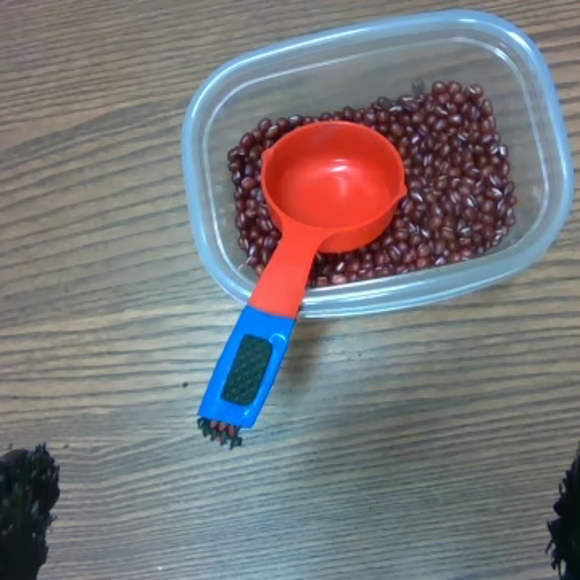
From the camera's perspective on the wrist, up or down to point at the container at column 340, row 66?
=> up
How far past the fingertips, in the pointing direction, is the container at column 340, row 66? Roughly is fine. Say it as you would aloud.
=> one hundred eighty-two millimetres
Which is closest to the pincers, the blue grip at column 258, row 340 or the scoop at column 334, row 184?
=> the blue grip
